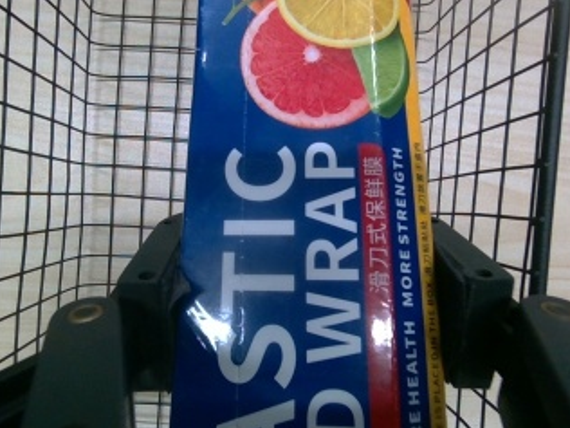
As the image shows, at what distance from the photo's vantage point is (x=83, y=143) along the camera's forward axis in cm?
16.6

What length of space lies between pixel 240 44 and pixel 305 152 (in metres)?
0.026

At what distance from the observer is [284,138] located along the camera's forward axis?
0.071 metres

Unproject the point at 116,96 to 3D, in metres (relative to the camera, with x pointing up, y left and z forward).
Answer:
(0.052, 0.074, 0.167)

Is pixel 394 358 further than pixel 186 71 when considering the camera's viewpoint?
No

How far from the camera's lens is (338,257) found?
0.067 meters

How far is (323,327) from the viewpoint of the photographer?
6.4cm

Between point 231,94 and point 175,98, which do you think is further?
point 175,98

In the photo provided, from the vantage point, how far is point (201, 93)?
0.240ft

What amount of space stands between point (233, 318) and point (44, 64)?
163 mm

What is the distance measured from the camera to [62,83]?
0.165 metres

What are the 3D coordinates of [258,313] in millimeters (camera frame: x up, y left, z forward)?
(-16, 4, 64)

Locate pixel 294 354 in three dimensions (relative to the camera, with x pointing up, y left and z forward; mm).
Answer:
(-23, -2, 63)

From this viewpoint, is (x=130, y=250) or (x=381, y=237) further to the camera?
(x=130, y=250)

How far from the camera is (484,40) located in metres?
0.178

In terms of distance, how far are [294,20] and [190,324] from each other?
60mm

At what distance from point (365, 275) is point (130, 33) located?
0.157 meters

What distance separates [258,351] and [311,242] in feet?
0.065

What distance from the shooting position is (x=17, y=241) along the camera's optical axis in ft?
0.556

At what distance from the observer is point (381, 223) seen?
0.228 ft

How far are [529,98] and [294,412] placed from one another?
18.1 centimetres
